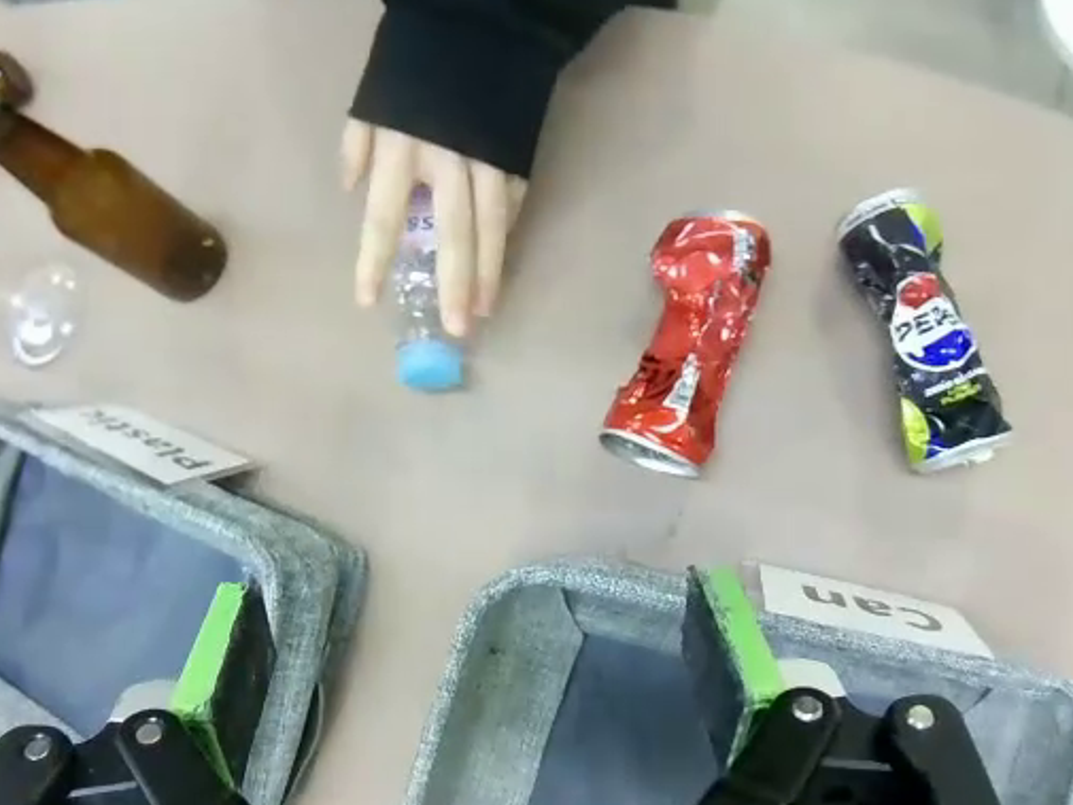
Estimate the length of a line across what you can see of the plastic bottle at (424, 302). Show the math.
True size ≈ 10.0 cm
Edge pixels: (412, 194), (434, 391)
Size in the image = √((434 − 412)² + (391 − 194)²) = 198 px
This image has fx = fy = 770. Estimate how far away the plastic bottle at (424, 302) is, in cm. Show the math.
Depth = focal length × true size / size in the image = 770 × 10.0 / 198 = 38.9 cm
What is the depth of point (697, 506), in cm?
36.4
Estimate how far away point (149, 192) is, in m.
0.389
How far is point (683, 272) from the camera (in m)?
0.351
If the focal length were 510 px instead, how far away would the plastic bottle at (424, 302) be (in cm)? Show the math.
Depth = focal length × true size / size in the image = 510 × 10.0 / 198 = 25.8 cm
